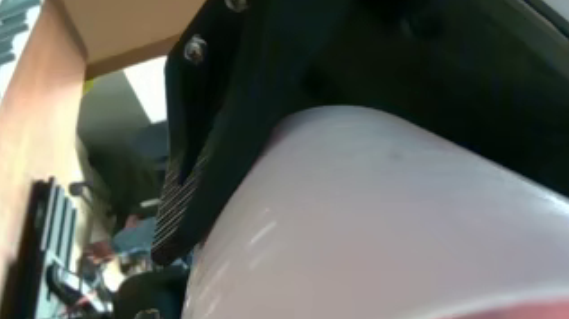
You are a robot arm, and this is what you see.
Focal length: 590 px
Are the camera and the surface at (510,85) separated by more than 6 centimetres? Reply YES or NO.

YES

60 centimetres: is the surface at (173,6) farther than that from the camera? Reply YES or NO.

YES

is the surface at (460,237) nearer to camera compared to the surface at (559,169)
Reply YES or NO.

YES

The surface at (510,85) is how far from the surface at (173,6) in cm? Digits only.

76.8

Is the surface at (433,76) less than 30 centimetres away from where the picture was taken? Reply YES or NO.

YES

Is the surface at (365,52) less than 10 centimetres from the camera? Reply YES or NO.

NO

